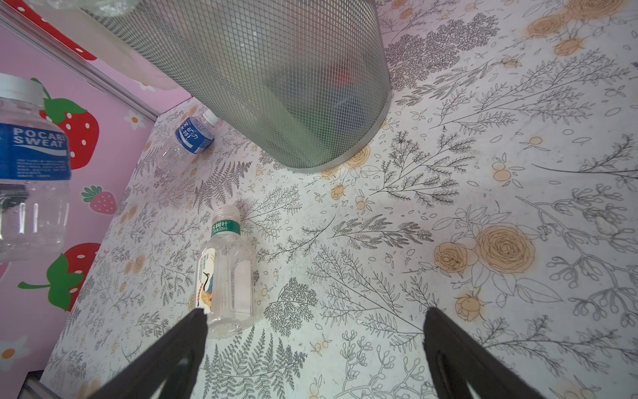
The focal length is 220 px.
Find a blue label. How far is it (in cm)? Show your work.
Pixel: (193, 140)
Opposite edges: (183, 146), (204, 126)
Apparent span = √((204 − 183)² + (146 − 126)²) = 29 px
Physical span ≈ 6.0 cm
Depth = focal length × physical span ÷ apparent span = 220 × 6.0 ÷ 29 = 45.5 cm
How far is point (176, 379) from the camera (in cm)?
7.9
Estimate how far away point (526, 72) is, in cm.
23.9
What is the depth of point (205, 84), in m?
0.191
